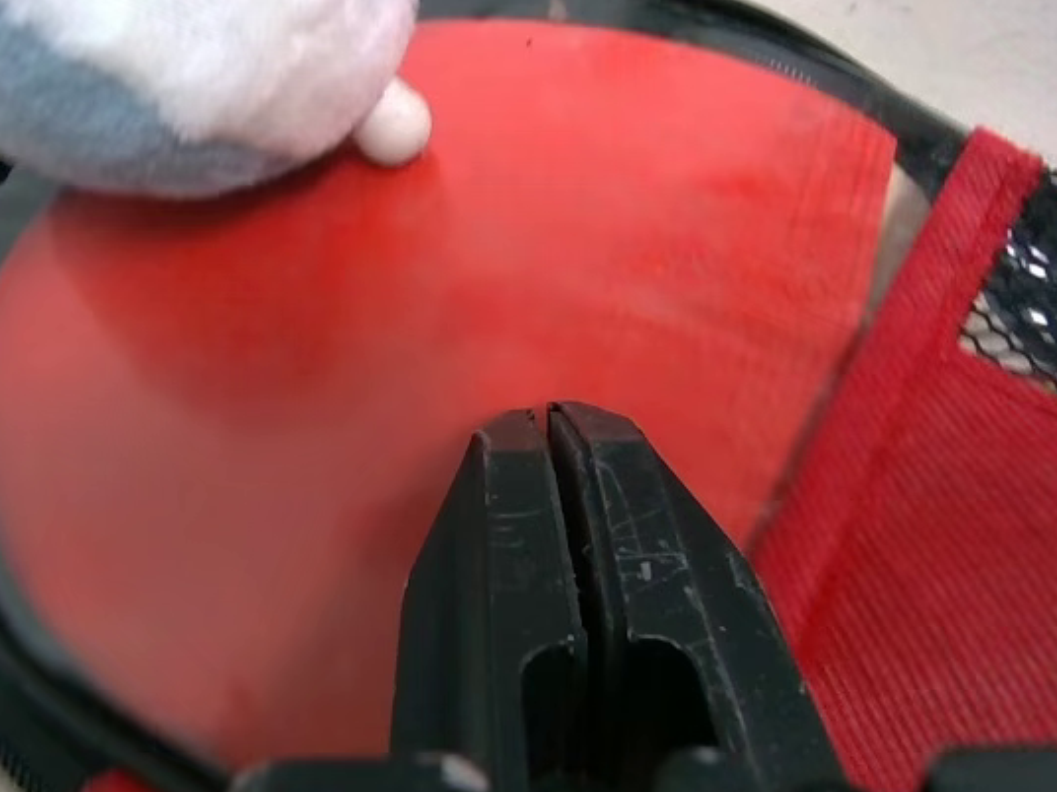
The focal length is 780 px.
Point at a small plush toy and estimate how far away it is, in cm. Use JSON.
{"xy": [152, 32], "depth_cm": 8.9}
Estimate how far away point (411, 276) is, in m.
0.124
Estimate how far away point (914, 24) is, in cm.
18.4
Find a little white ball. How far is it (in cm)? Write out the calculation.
Location: (395, 134)
Opposite edges: (373, 162), (421, 97)
Size in the image = sqrt((421 - 373)^2 + (162 - 97)^2) = 81 px
True size: about 1.4 cm
Depth = focal length * true size / size in the image = 780 * 1.4 / 81 = 13.5 cm
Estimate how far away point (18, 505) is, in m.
0.101
